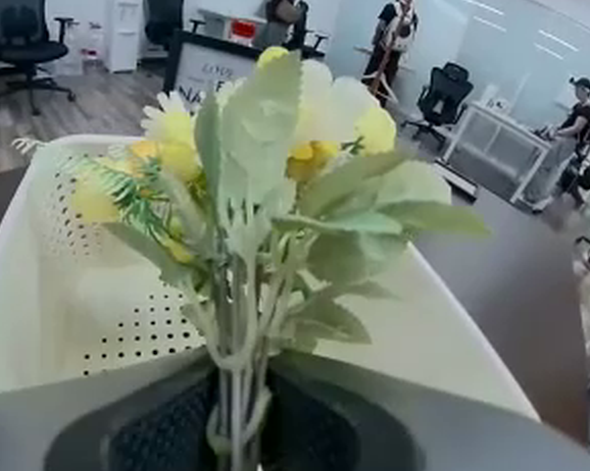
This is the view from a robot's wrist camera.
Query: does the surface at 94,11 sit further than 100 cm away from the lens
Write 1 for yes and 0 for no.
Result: 1
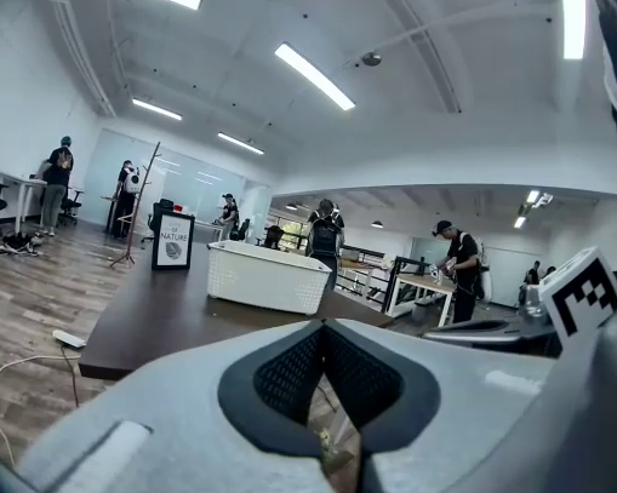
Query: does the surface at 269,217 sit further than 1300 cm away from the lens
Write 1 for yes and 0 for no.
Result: 0
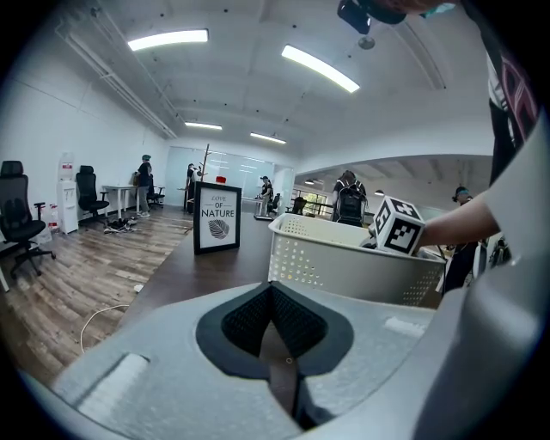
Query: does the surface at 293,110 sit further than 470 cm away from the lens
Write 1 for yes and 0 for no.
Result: 0
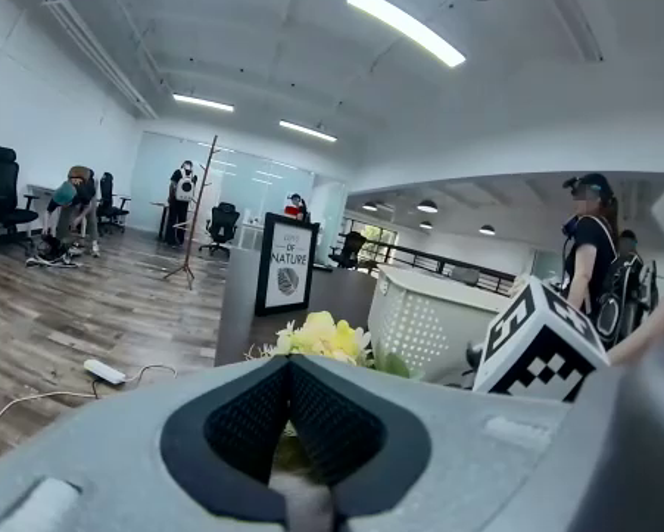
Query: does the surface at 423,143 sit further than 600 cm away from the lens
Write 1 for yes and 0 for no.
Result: 0
